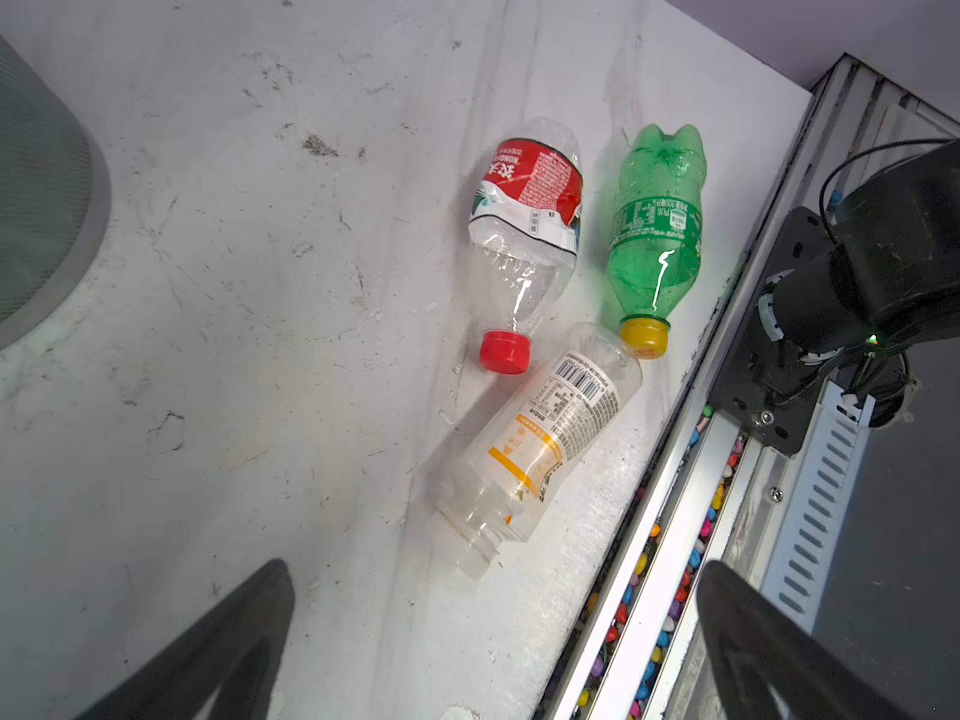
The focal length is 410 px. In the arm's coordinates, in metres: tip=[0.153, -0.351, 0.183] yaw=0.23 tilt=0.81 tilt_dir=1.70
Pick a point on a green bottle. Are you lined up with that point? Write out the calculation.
Green bottle: at (655, 251)
Spot straight below the gripper: (468, 546)
Error right in the image ~ 0.116 m
Error up in the image ~ 0.163 m
Image right, in the arm's axes = (cos(yaw), sin(yaw)) = (cos(0.23), sin(0.23)) = (0.974, 0.228)
Image up, in the arm's axes = (-sin(yaw), cos(yaw)) = (-0.228, 0.974)
Move = error right * image right + error up * image up = 0.116 * (0.974, 0.228) + 0.163 * (-0.228, 0.974) = (0.076, 0.185) m
New position = tip + move = (0.153, -0.351) + (0.076, 0.185) = (0.229, -0.166) m
Length of the move = sqrt(0.076**2 + 0.185**2) = 0.200 m
Lined up (within 0.02 m)? 0.200 >= 0.02, so no
